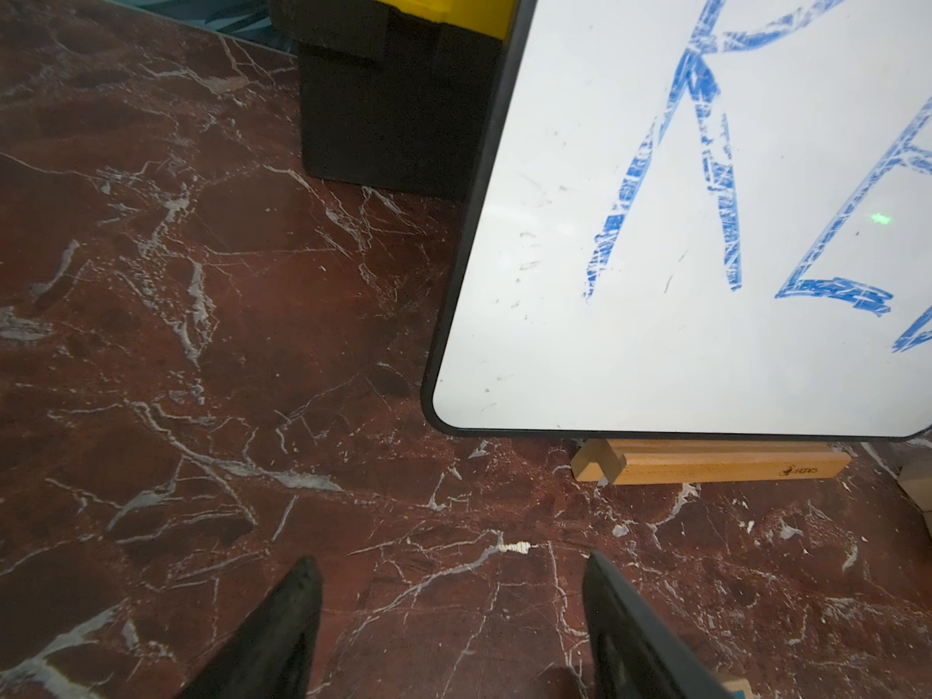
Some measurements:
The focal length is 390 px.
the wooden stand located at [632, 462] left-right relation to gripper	Right
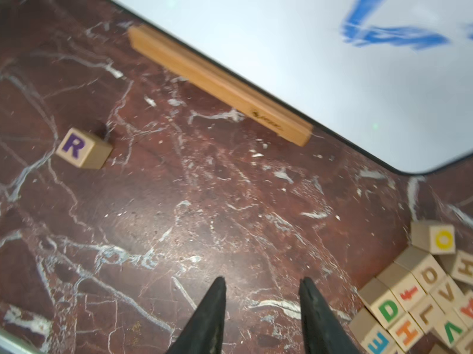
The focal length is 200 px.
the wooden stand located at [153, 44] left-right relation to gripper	Left
